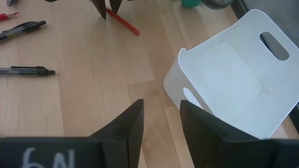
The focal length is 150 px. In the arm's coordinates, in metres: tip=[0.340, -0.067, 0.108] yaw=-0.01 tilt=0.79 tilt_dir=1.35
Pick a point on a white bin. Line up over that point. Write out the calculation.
White bin: pixel (233, 80)
Going straight down, the gripper lands at: (138, 129)
Error right in the picture ~ 0.176 m
Error up in the picture ~ 0.094 m
Picture right, in the arm's axes = (cos(yaw), sin(yaw)) = (cos(-0.01), sin(-0.01)) = (1.000, -0.010)
Picture up, in the arm's axes = (-sin(yaw), cos(yaw)) = (0.010, 1.000)
Move = error right * picture right + error up * picture up = 0.176 * (1.000, -0.010) + 0.094 * (0.010, 1.000) = (0.177, 0.092) m
Target = tip + move = (0.340, -0.067) + (0.177, 0.092) = (0.517, 0.025) m
Length of the move = sqrt(0.177**2 + 0.092**2) = 0.199 m
Lined up already (within 0.02 m)? 0.199 >= 0.02, so no
